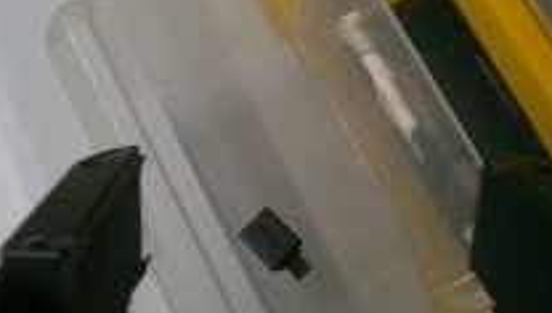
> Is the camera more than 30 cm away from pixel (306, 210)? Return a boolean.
False
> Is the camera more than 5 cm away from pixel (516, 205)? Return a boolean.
True
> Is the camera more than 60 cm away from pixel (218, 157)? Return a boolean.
False
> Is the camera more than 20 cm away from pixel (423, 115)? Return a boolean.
False
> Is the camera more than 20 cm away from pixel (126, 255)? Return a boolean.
False
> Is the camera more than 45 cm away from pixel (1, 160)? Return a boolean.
False
